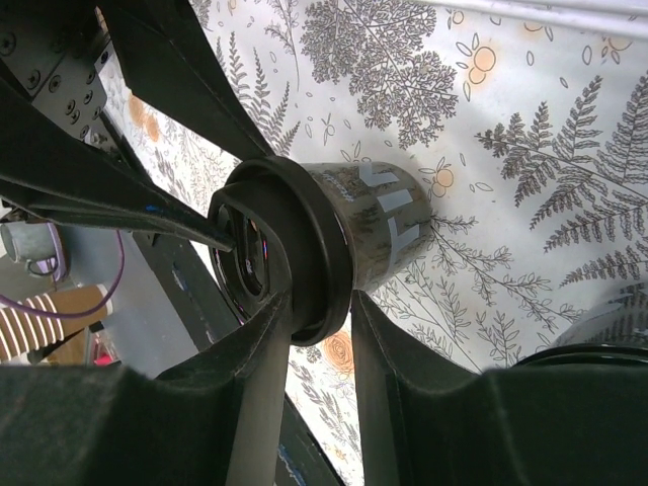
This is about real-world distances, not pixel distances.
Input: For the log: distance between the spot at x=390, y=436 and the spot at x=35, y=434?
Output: Approximately 46 millimeters.
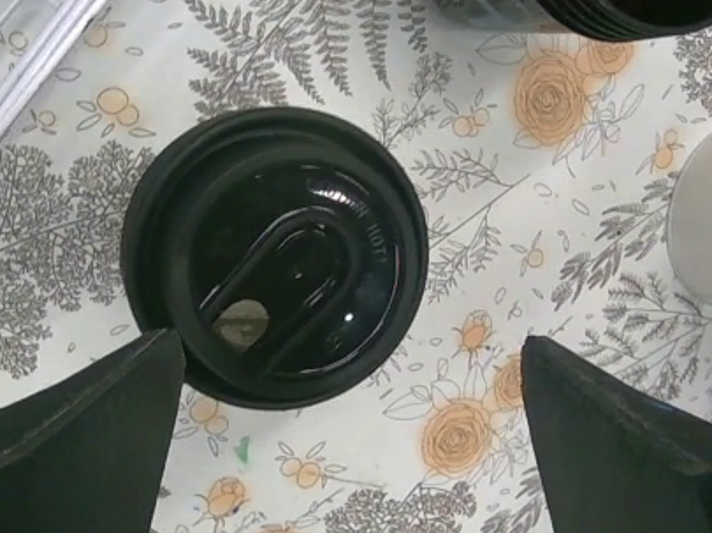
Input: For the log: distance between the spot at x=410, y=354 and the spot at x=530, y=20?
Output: Approximately 160 millimeters.
